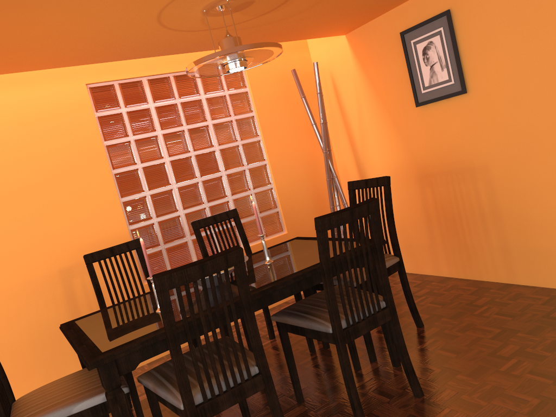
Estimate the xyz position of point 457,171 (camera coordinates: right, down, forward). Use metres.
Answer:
(1.06, -0.22, 2.84)

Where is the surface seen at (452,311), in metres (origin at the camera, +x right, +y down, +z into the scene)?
(0.93, 0.55, 2.58)

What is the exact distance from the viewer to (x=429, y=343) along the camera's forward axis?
89.7 inches

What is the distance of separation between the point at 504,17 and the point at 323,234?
159 cm

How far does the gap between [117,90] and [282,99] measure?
3.86 feet

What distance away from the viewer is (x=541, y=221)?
2.50m

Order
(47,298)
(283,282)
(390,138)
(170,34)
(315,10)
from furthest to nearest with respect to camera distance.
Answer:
(390,138), (47,298), (315,10), (170,34), (283,282)

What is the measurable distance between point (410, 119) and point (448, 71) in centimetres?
41

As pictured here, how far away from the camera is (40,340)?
2661 millimetres

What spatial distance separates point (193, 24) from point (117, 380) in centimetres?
157

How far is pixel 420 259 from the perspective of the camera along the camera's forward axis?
10.8ft

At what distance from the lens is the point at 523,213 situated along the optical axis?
2.56m

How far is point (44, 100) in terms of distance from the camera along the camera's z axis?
107 inches

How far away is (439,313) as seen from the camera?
2.59 metres

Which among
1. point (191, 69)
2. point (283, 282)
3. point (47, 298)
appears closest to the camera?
point (283, 282)

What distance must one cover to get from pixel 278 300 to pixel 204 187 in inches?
60.4

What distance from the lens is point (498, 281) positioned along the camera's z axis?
2.81 m

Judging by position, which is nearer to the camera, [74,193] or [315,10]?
[315,10]

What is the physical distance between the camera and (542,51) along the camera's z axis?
89.2 inches

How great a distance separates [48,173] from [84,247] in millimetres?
463

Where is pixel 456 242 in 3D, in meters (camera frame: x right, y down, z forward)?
(1.11, 0.21, 2.99)

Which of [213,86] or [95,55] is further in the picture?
[213,86]
